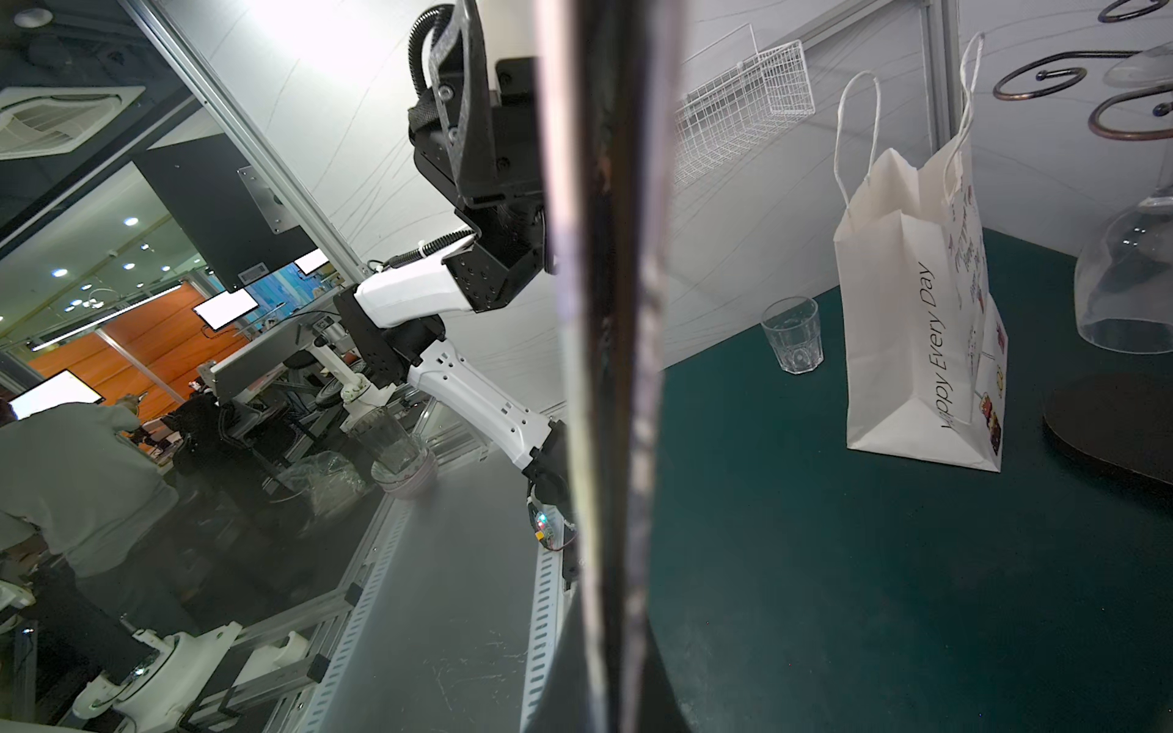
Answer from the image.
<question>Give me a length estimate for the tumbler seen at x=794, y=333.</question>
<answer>approximately 121 millimeters</answer>
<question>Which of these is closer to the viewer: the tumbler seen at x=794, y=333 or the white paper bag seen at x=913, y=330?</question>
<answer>the white paper bag</answer>
